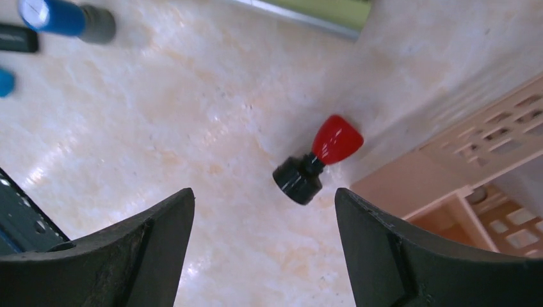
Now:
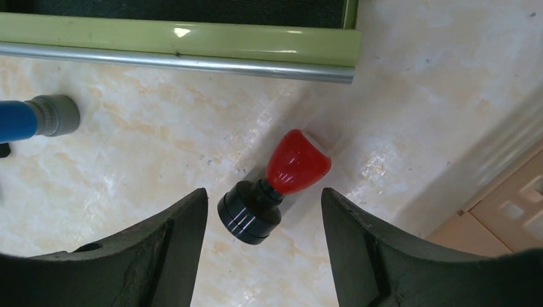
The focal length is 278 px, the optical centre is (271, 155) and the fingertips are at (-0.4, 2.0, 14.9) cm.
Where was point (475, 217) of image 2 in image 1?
[424, 153]
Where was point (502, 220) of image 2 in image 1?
[442, 155]
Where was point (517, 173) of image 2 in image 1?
[459, 129]
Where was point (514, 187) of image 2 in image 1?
[455, 134]
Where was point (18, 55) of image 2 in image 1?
out of view
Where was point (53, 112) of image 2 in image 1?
[97, 21]
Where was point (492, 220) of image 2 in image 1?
[435, 154]
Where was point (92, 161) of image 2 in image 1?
[117, 74]
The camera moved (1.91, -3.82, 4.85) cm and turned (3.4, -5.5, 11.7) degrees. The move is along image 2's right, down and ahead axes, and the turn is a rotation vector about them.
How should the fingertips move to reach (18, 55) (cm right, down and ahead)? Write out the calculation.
Match in image 1: out of view, so can't triangulate
Depth: about 14.0 cm
Right of the camera: about -12.9 cm
Down from the camera: about -5.1 cm
From the fingertips = (right, down, depth) - fingertips = (-12.9, -5.1, 14.0) - (-0.4, 2.0, 14.9) = (-12.5, -7.1, -0.9) cm
Is that point where the fingertips would close? no
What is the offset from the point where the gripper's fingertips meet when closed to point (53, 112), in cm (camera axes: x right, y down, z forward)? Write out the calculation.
Match in image 1: (97, 21)
Lens distortion: small
With the camera's turn undone = (97, 21) rotated by (-3.4, 5.5, -11.7) degrees = (116, 80)
Parallax in x = 116 - 53 = 63 px
Pixels from centre = 116 - 271 = -155 px
Depth = (focal length * move right - pixels from centre * move ahead) / parallax = (278 * 1.91 - (-155) * 4.85) / 63 = (530.98 - (-751.75)) / 63 = 1282.73 / 63 = 20.4 cm
Right of the camera: about -16.3 cm
Down from the camera: about -3.2 cm
From the fingertips = (right, down, depth) - fingertips = (-16.3, -3.2, 20.4) - (-0.4, 2.0, 14.9) = (-15.9, -5.2, 5.5) cm
Is that point where the fingertips would close? no
